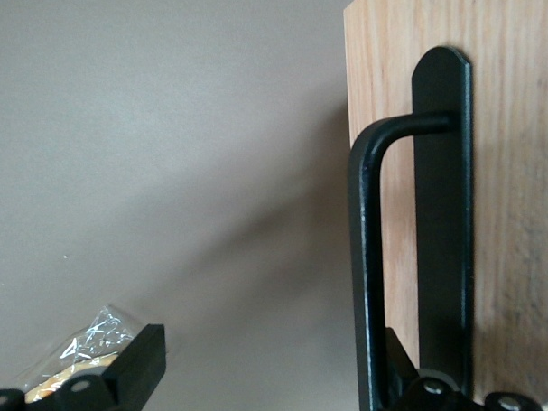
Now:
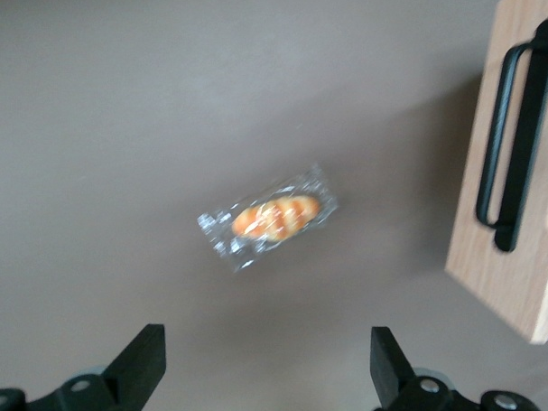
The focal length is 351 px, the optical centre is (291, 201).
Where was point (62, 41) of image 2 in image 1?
out of view
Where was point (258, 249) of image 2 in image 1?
out of view
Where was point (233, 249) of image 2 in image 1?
out of view
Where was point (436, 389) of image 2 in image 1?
on the gripper
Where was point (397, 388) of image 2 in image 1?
on the gripper
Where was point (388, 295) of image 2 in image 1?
out of view
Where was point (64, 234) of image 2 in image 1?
out of view
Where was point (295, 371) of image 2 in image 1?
out of view
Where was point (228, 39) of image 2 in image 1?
out of view
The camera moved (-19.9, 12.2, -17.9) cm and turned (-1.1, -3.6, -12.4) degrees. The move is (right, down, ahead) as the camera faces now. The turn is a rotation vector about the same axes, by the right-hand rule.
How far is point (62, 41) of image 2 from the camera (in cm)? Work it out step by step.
Same point in image 1: out of view, so can't triangulate
Estimated depth ≈ 47.7 cm
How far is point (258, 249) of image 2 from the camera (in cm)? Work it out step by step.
Same point in image 1: out of view, so can't triangulate
Estimated depth ≈ 56.9 cm
